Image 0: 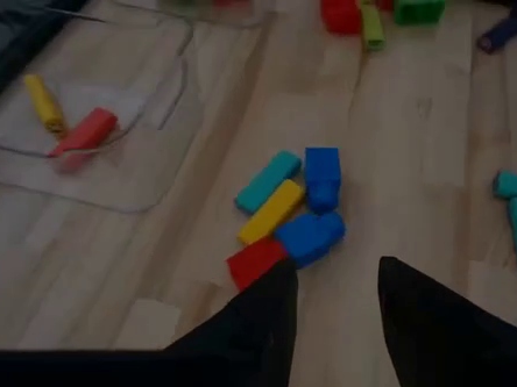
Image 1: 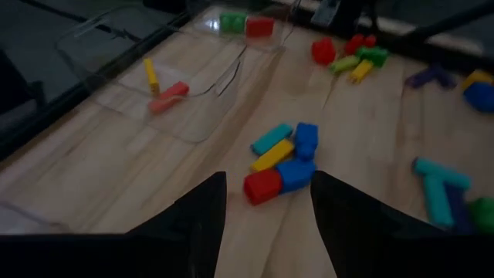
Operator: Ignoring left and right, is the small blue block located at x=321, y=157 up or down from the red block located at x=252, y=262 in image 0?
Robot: Up.
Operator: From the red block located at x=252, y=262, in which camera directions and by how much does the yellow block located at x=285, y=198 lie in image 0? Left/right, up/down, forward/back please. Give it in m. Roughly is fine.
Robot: 0.02 m to the right; 0.05 m up; 0.05 m forward.
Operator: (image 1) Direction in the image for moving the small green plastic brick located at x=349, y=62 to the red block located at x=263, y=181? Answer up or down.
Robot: Down.
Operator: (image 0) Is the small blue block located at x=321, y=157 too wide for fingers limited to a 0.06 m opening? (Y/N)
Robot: N.
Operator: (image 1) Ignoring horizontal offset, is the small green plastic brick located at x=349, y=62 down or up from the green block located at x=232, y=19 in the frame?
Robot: Down.
